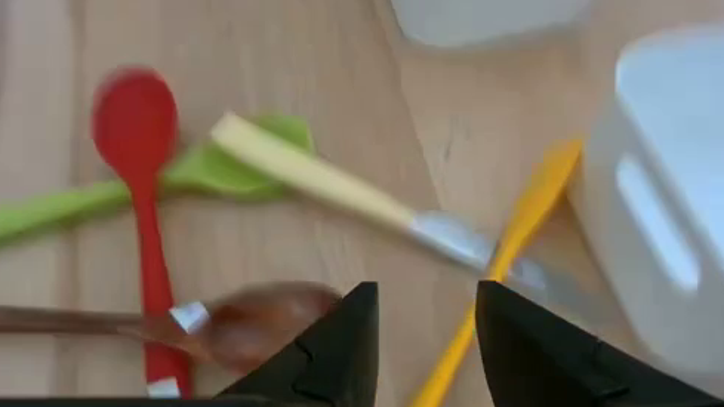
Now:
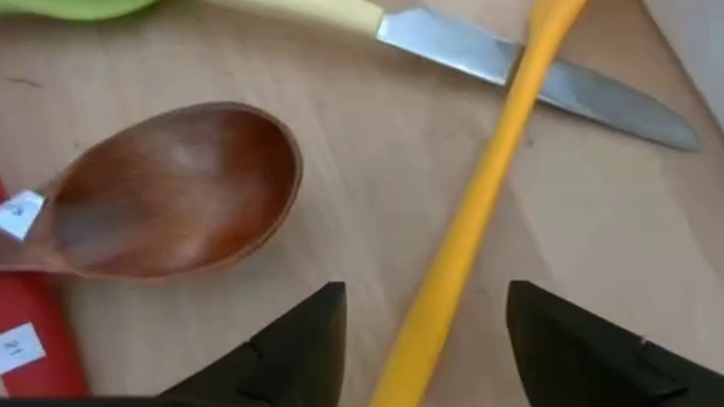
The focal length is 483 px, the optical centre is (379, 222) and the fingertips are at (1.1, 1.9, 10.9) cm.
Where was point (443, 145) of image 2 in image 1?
[443, 299]
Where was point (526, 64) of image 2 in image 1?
[500, 253]
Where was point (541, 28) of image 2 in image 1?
[511, 234]
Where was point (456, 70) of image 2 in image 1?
[457, 252]
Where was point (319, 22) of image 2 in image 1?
[374, 216]
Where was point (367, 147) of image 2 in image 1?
[396, 293]
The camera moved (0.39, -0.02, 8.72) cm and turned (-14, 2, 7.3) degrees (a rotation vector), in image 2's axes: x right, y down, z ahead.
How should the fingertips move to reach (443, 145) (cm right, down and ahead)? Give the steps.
In image 1: (443, 299)
Lens distortion: small
Corrected for the turn = (443, 299) rotated by (14, -2, -7.3) degrees = (427, 173)
Parallax in y = 173 − 145 = 28 px
Pixels from centre = 173 − 222 = -49 px
Depth = (focal length × move down − pixels from centre × move ahead) ÷ parallax = (483 × (-0.02) − (-49) × 8.72) ÷ 28 = (-9.66 − (-427.28)) ÷ 28 = 417.62 ÷ 28 = 14.9 cm
Right of the camera = (x − centre x) × depth ÷ focal length = (443 − 379) × 14.9 ÷ 483 = 2.0 cm
Down from the camera = (y − centre y) × depth ÷ focal length = (145 − 222) × 14.9 ÷ 483 = -2.4 cm
Offset = (right, down, depth) − fingertips = (2.0, -2.4, 14.9) − (1.1, 1.9, 10.9) = (0.9, -4.3, 4.0) cm
Would closing now pinch that exact spot? no
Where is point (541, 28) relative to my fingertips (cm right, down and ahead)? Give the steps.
In image 1: (511, 234)
Lens distortion: small
Corrected for the turn = (511, 234) rotated by (14, -2, -7.3) degrees = (489, 99)
Parallax in y = 99 − 28 = 71 px
Pixels from centre = 99 − 222 = -123 px
Depth = (focal length × move down − pixels from centre × move ahead) ÷ parallax = (483 × (-0.02) − (-123) × 8.72) ÷ 71 = (-9.66 − (-1072.56)) ÷ 71 = 1062.9 ÷ 71 = 15.0 cm
Right of the camera = (x − centre x) × depth ÷ focal length = (541 − 379) × 15.0 ÷ 483 = 5.0 cm
Down from the camera = (y − centre y) × depth ÷ focal length = (28 − 222) × 15.0 ÷ 483 = -6.0 cm
Offset = (right, down, depth) − fingertips = (5.0, -6.0, 15.0) − (1.1, 1.9, 10.9) = (3.9, -7.9, 4.1) cm
Would closing now pinch that exact spot? no
